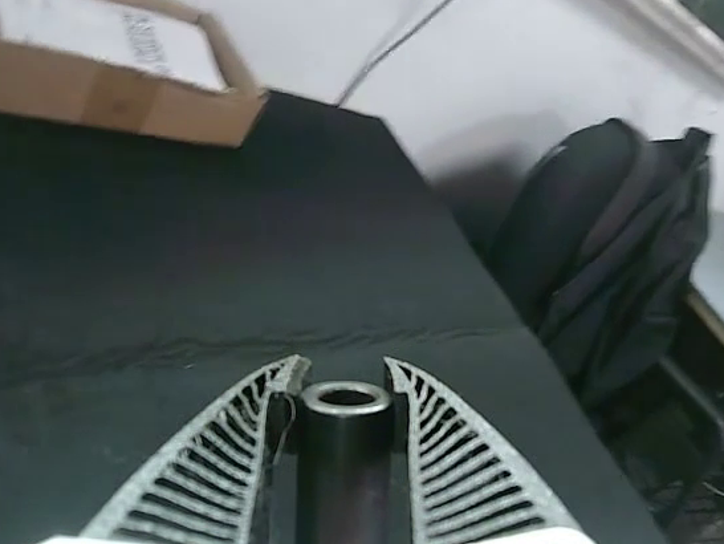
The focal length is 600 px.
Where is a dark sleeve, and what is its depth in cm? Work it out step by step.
Position in the image: (342, 496)
Endpoints: (297, 481), (388, 487)
Size in pixels = √((388 − 297)² + (487 − 481)²) = 91 px
Physical size ≈ 1.8 cm
Distance = focal length × physical size / size in pixels = 600 × 1.8 / 91 = 11.9 cm
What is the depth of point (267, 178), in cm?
50.2
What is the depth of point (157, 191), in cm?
41.3
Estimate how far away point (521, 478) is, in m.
0.09
